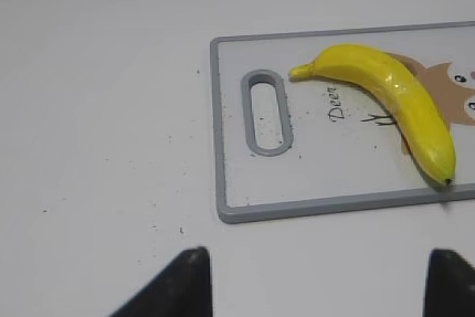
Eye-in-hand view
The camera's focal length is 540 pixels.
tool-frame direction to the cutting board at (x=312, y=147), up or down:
down
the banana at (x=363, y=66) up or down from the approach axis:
down
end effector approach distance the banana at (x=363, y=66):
37.2cm
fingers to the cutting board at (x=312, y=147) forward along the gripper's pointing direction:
31.8cm
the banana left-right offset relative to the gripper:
4.6cm right
